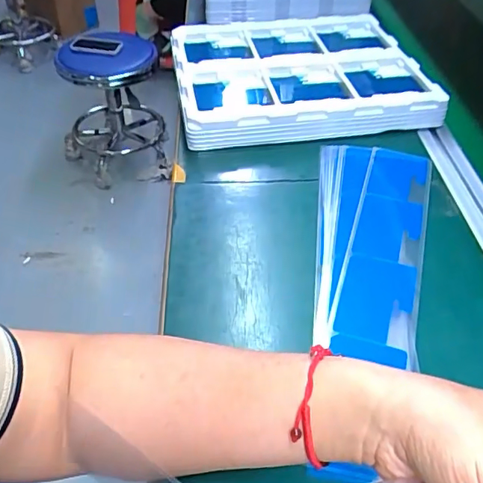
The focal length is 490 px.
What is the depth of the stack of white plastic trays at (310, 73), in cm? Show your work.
Edges: (182, 119), (448, 94)
True size ≈ 36.3 cm
Size in the image = sqrt((448 - 182)^2 + (119 - 94)^2) = 267 px
Depth = focal length * true size / size in the image = 490 * 36.3 / 267 = 66.6 cm
